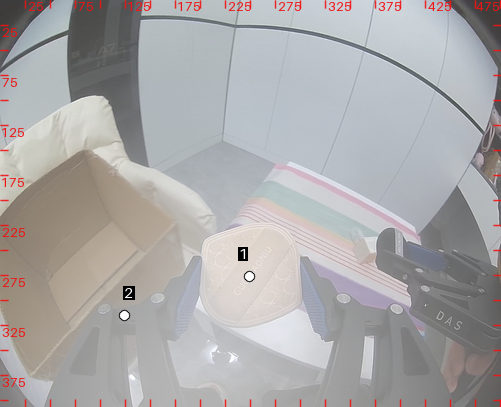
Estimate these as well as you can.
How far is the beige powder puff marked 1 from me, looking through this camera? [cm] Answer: 11
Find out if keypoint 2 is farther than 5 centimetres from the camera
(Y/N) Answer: Y
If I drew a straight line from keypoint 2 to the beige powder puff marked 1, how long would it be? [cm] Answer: 7
